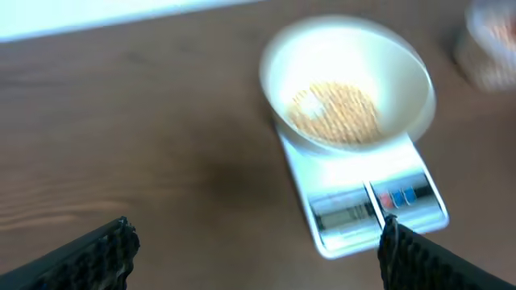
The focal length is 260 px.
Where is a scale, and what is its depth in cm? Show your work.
Pixel: (357, 188)
Opposite edges: (300, 198), (421, 159)
Size in the image = sqrt((421 - 300)^2 + (198 - 159)^2) = 127 px
Actual size: about 15.3 cm
Distance from the camera = focal length * actual size / size in the image = 260 * 15.3 / 127 = 31.3 cm
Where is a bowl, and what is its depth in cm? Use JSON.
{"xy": [341, 49], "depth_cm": 32.1}
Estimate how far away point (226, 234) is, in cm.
29.3
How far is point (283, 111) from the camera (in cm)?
31.4
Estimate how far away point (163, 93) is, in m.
0.388
